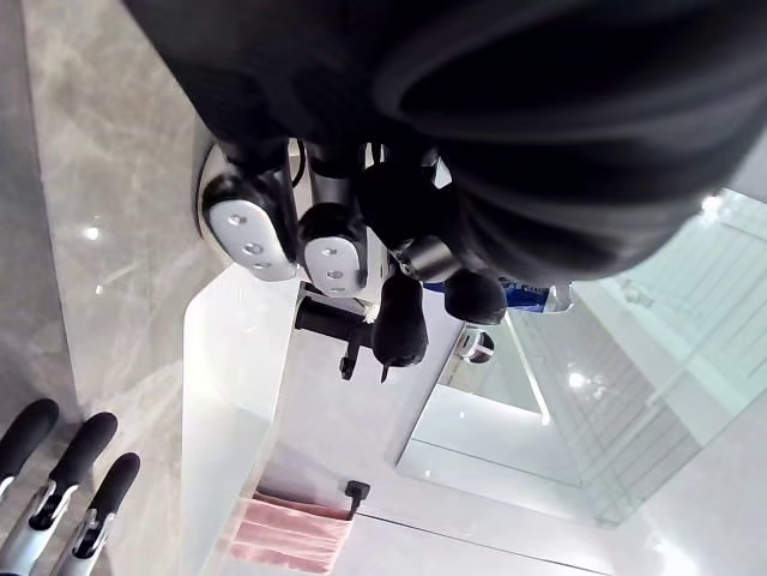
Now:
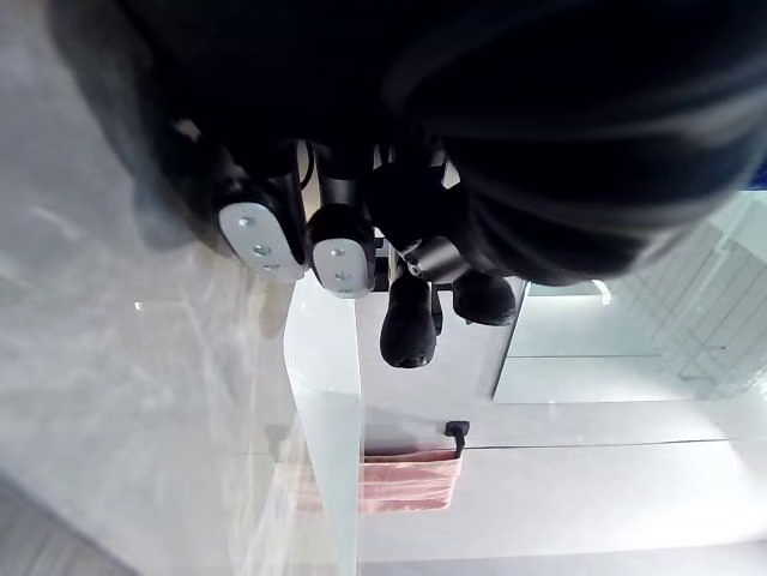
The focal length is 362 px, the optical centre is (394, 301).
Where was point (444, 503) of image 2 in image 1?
[324, 569]
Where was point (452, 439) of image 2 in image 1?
[350, 500]
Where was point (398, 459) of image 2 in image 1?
[292, 505]
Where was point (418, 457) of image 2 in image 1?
[312, 509]
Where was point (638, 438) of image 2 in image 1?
[523, 549]
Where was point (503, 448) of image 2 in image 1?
[397, 524]
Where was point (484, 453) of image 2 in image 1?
[375, 523]
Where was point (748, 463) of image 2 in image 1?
out of view
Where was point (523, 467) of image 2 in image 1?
[411, 552]
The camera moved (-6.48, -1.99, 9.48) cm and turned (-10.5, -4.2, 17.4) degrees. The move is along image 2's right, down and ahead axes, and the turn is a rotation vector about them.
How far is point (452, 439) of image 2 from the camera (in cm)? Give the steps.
In image 1: (350, 500)
Lens distortion: small
With the camera's turn undone = (350, 500) rotated by (10.5, 4.2, -17.4) degrees = (426, 421)
Disparity in x = 426 - 452 = -26 px
Pixels from centre = 426 - 394 = 32 px
Depth = (focal length * move right - pixels from centre * move ahead) / disparity = (362 * (-6.48) - 32 * 9.48) / (-26) = (-2345.76 - 303.36) / (-26) = -2649.12 / (-26) = 101.9 cm
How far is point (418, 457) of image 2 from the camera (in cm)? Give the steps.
In image 1: (312, 509)
Lens distortion: small
With the camera's turn undone = (312, 509) rotated by (10.5, 4.2, -17.4) degrees = (395, 437)
Disparity in x = 395 - 418 = -23 px
Pixels from centre = 395 - 394 = 1 px
Depth = (focal length * move right - pixels from centre * move ahead) / disparity = (362 * (-6.48) - 1 * 9.48) / (-23) = (-2345.76 - 9.48) / (-23) = -2355.24 / (-23) = 102.4 cm
